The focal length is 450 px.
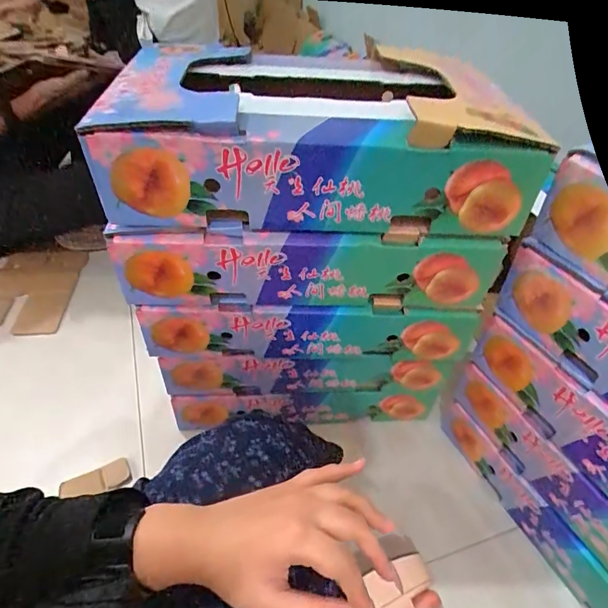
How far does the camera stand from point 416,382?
0.637 metres

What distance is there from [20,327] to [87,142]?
55.8 centimetres

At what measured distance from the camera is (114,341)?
801 mm

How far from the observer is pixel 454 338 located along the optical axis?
54.2 cm

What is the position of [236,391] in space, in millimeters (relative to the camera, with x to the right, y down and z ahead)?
(-96, 123, 630)

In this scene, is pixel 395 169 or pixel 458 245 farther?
pixel 458 245

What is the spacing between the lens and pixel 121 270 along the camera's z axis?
0.448m

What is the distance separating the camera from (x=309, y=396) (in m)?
0.649

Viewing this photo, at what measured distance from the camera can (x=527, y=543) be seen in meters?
0.595

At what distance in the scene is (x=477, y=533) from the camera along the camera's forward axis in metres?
0.601

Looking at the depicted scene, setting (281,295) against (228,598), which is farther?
(281,295)

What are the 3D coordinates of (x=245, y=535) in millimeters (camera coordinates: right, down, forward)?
(-40, 156, 299)

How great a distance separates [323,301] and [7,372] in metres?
0.594

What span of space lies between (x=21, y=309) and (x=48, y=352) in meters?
0.115

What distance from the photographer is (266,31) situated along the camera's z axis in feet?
6.601

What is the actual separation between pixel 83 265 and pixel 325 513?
33.34 inches

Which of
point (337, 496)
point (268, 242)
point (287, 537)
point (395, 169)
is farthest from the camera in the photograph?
point (268, 242)

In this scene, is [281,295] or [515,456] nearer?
[281,295]

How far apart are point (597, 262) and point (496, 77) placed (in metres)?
0.362

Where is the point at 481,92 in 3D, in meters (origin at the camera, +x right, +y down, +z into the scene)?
(0.201, -0.239, 0.504)

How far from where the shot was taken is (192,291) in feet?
1.543

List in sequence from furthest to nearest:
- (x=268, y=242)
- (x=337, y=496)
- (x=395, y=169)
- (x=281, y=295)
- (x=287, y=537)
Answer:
1. (x=281, y=295)
2. (x=268, y=242)
3. (x=395, y=169)
4. (x=337, y=496)
5. (x=287, y=537)

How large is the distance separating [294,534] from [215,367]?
0.325 metres
